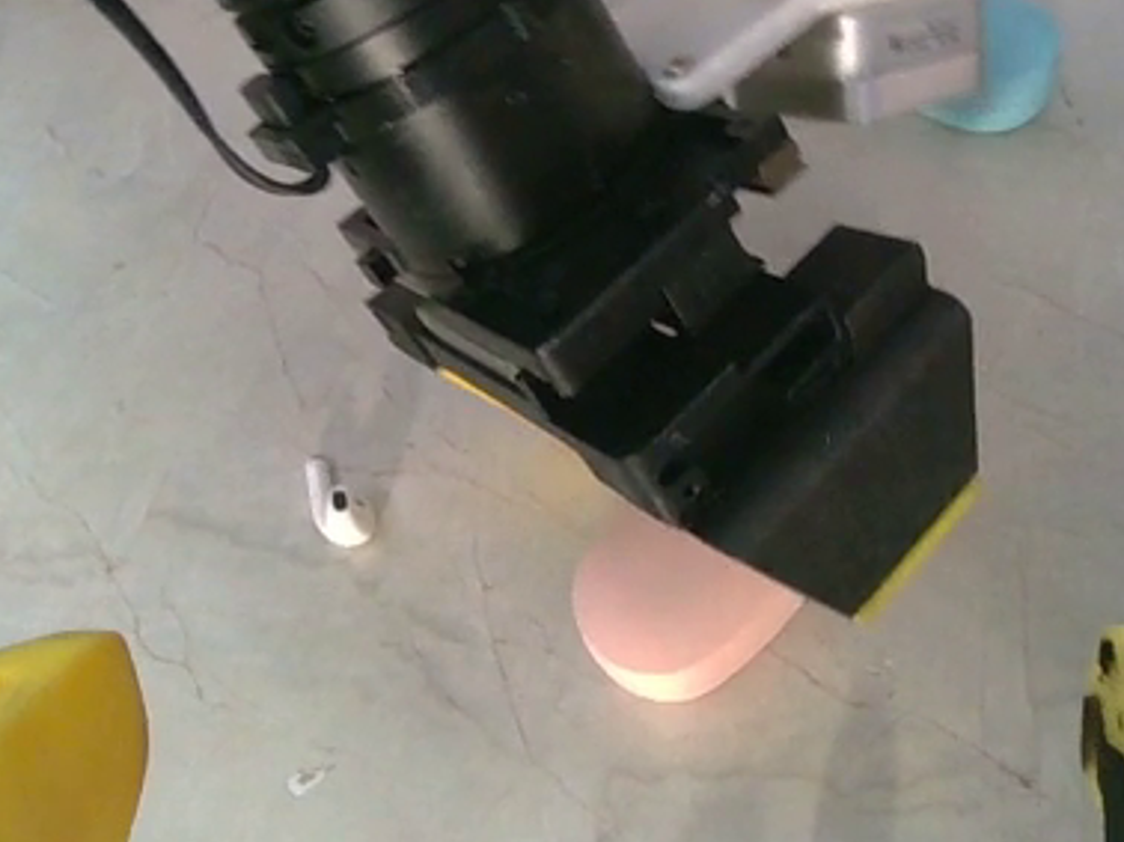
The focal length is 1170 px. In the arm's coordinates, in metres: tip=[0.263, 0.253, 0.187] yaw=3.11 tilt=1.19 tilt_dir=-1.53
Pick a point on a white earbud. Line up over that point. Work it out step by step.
White earbud: pixel (346, 516)
Where the gripper would land: below the picture
Offset right in the picture ≈ -0.096 m
Offset up in the picture ≈ 0.112 m
Picture right, in the arm's axes = (cos(yaw), sin(yaw)) = (cos(3.11), sin(3.11)) = (-1.000, 0.032)
Picture up, in the arm's axes = (-sin(yaw), cos(yaw)) = (-0.032, -1.000)
Move = offset right × picture right + offset up × picture up = -0.096 × (-1.000, 0.032) + 0.112 × (-0.032, -1.000) = (0.092, -0.115) m
New position = tip + move = (0.263, 0.253) + (0.092, -0.115) = (0.355, 0.138) m
Distance to move = √(0.092² + (-0.115)²) = 0.147 m
Lined up before moving (within 0.02 m)? 0.147 ≥ 0.02, so no
